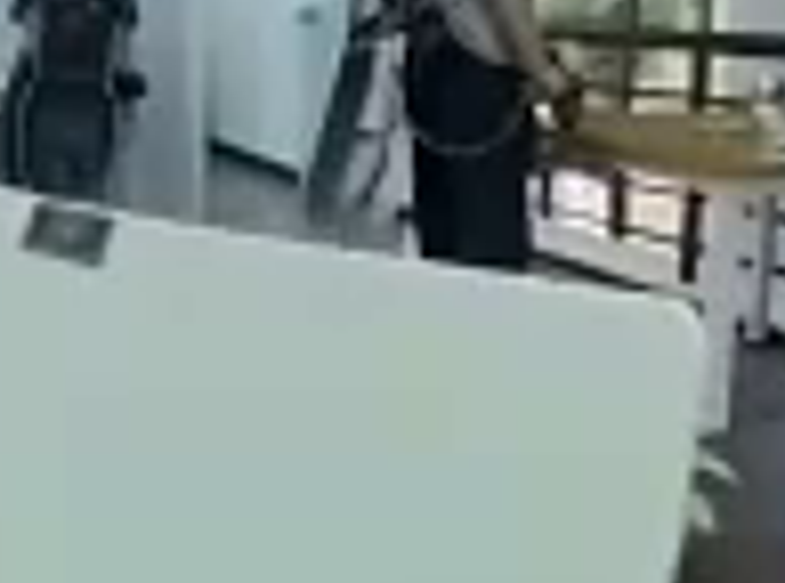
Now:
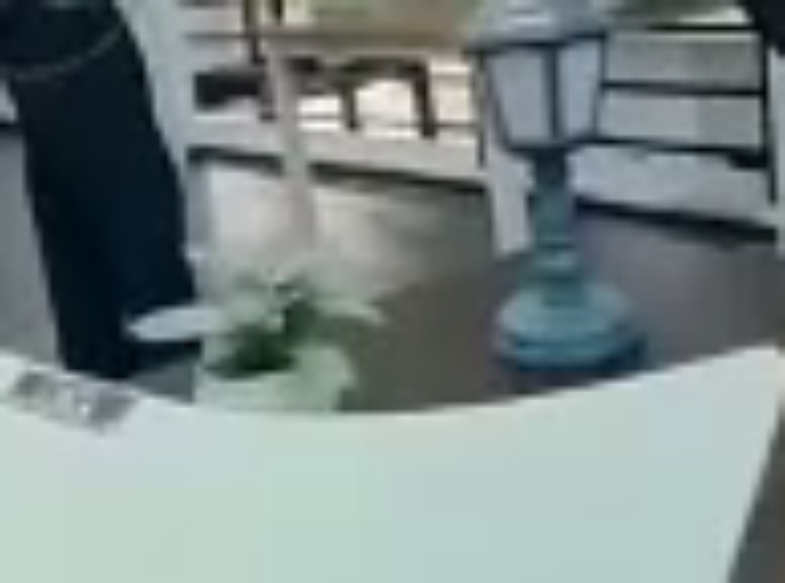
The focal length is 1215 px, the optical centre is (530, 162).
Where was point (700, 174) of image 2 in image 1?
out of view
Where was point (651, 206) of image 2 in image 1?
out of view
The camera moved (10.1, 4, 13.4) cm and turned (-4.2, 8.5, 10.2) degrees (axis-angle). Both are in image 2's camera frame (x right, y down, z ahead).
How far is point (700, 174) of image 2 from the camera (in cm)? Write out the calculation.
Same point in image 1: out of view, so can't triangulate
Depth by eye: about 368.1 cm
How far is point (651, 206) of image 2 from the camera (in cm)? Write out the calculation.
Same point in image 1: out of view, so can't triangulate
Depth by eye: about 361.1 cm
